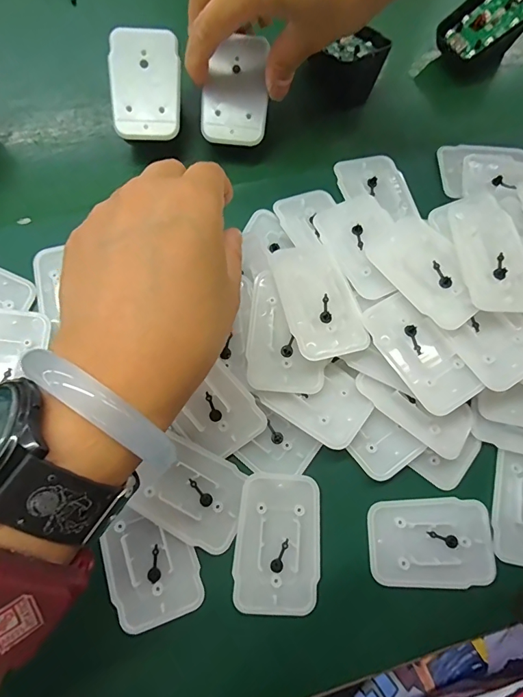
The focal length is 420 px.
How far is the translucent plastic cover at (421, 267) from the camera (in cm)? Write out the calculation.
Opposite edges: (386, 226), (472, 317)
Physical span: about 7.0 cm
Apparent span = sqrt((472 - 386)^2 + (317 - 226)^2) = 125 px
Distance from the camera = focal length * physical span / apparent span = 420 * 7.0 / 125 = 23.5 cm
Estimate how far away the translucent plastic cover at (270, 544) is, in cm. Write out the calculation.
Opposite edges: (281, 475), (273, 616)
Physical span: about 7.5 cm
Apparent span = sqrt((281 - 273)^2 + (616 - 475)^2) = 141 px
Distance from the camera = focal length * physical span / apparent span = 420 * 7.5 / 141 = 22.3 cm
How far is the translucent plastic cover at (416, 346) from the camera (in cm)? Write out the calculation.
Opposite edges: (377, 302), (460, 406)
Physical span: about 7.2 cm
Apparent span = sqrt((460 - 377)^2 + (406 - 302)^2) = 133 px
Distance from the camera = focal length * physical span / apparent span = 420 * 7.2 / 133 = 22.7 cm
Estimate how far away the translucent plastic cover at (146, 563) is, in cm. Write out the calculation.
Opposite edges: (126, 507), (170, 622)
Physical span: about 6.3 cm
Apparent span = sqrt((170 - 126)^2 + (622 - 507)^2) = 123 px
Distance from the camera = focal length * physical span / apparent span = 420 * 6.3 / 123 = 21.5 cm
